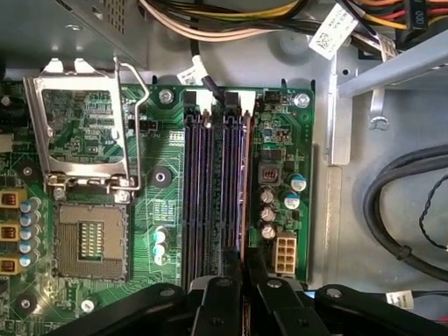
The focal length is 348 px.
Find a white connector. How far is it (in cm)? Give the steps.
Location: (285, 254)
Endpoints: (274, 254), (296, 255)
Size in the image = sqrt((296 - 274)^2 + (255 - 254)^2) = 22 px
Real size: about 1.1 cm
Distance from the camera = focal length * real size / size in the image = 348 * 1.1 / 22 = 17.4 cm
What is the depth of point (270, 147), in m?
0.185
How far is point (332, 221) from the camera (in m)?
0.199
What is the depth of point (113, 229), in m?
0.189
